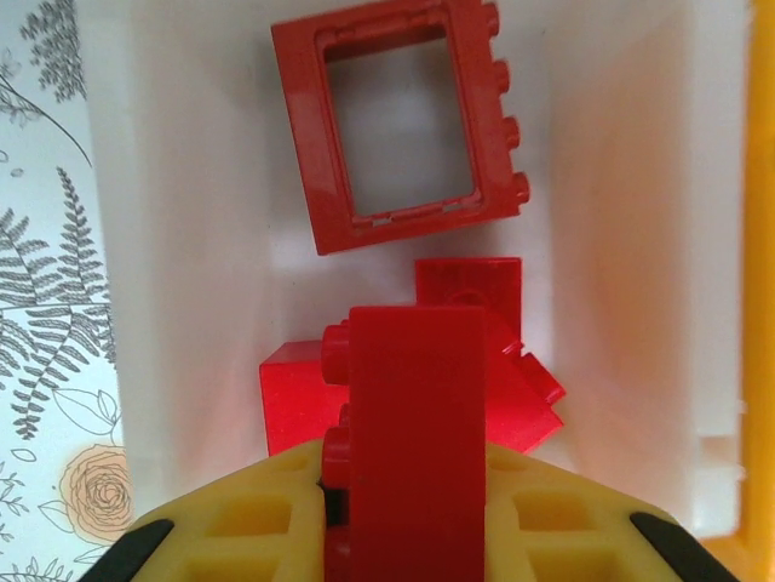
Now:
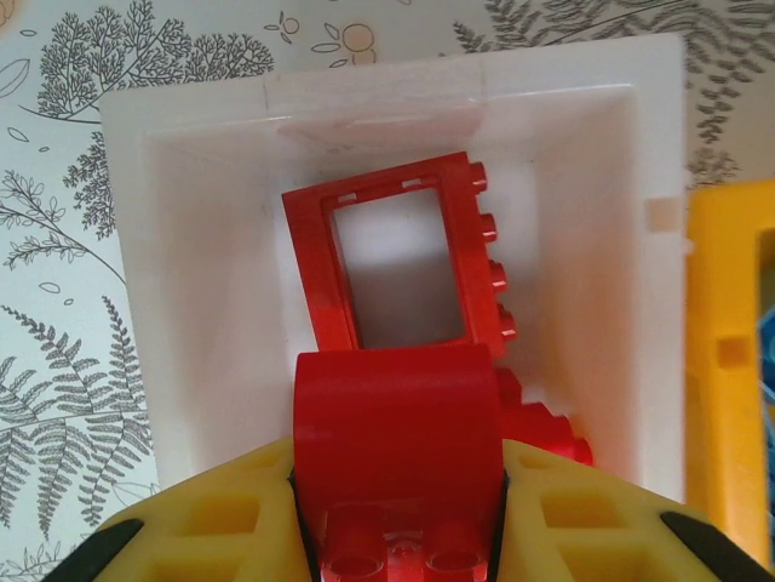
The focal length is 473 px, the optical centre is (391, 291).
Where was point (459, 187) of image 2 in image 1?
[471, 26]
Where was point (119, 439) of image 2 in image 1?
[65, 337]
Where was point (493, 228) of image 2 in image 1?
[507, 78]
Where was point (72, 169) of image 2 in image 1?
[31, 17]
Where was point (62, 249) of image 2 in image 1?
[13, 110]
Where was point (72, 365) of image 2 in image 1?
[15, 247]
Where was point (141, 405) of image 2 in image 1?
[93, 297]
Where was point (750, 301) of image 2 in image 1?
out of view
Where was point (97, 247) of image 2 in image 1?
[55, 111]
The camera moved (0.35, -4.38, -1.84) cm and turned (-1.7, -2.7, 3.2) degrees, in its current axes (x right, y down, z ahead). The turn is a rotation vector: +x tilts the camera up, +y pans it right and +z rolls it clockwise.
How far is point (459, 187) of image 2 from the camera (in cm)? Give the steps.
Same point in image 1: (471, 26)
Lens distortion: small
With the camera's turn undone = (471, 26) rotated by (1.7, 2.7, -3.2) degrees = (480, 0)
Parallax in y = 0 - 187 = -187 px
Pixels from centre = 0 - 291 = -291 px
Depth = (focal length * move down - pixels from centre * move ahead) / parallax = (473 * (-4.38) - (-291) * (-1.84)) / (-187) = (-2071.74 - 535.44) / (-187) = -2607.18 / (-187) = 13.9 cm
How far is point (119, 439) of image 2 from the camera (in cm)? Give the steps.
Same point in image 1: (65, 337)
Lens distortion: small
With the camera's turn undone = (65, 337) rotated by (1.7, 2.7, -3.2) degrees = (100, 339)
Parallax in y = 339 - 439 = -100 px
Pixels from centre = 339 - 291 = 48 px
Depth = (focal length * move down - pixels from centre * move ahead) / parallax = (473 * (-4.38) - 48 * (-1.84)) / (-100) = (-2071.74 - (-88.32)) / (-100) = -1983.42 / (-100) = 19.8 cm
